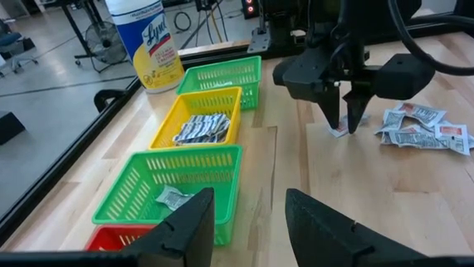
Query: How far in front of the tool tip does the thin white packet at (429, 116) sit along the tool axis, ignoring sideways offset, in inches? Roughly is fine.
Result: 11 in
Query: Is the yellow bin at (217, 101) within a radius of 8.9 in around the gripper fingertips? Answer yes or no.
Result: no
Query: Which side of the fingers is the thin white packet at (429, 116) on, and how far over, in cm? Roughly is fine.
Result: right 27 cm
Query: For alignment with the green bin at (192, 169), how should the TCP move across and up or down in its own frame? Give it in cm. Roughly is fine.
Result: left 6 cm / down 9 cm
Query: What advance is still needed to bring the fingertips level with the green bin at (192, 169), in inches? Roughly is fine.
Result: 9 in
